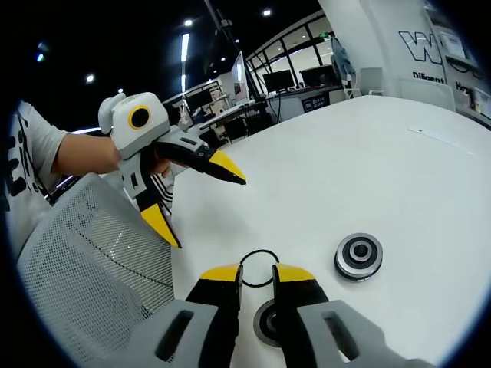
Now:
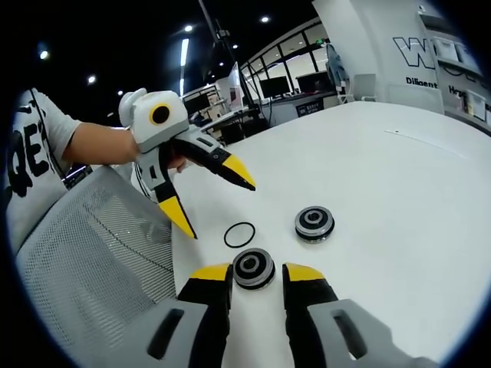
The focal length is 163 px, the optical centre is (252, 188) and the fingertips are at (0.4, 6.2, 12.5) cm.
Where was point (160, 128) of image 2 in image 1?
[141, 132]
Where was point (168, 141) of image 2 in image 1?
[150, 145]
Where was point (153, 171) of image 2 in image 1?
[134, 178]
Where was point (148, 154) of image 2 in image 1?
[129, 160]
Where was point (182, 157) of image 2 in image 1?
[166, 161]
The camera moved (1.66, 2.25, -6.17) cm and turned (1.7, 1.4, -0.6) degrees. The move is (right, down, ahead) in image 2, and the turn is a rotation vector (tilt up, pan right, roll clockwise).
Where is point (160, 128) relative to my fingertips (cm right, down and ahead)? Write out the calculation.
In image 1: (141, 132)
Lens distortion: too large to triangulate
Depth by eye ~ 16.6 cm
Right of the camera ~ -11.1 cm
Down from the camera ~ -7.3 cm
Offset = (right, down, depth) - fingertips = (-11.1, -7.3, 16.6) - (0.4, 6.2, 12.5) = (-11.5, -13.5, 4.1) cm
Between the fingers? no
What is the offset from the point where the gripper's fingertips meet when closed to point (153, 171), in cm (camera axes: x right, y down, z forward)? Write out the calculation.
In image 1: (134, 178)
Lens distortion: too large to triangulate
Depth by eye ~ 16.4 cm
Right of the camera ~ -11.5 cm
Down from the camera ~ -2.0 cm
Offset = (right, down, depth) - fingertips = (-11.5, -2.0, 16.4) - (0.4, 6.2, 12.5) = (-11.9, -8.2, 3.9) cm
Between the fingers? no
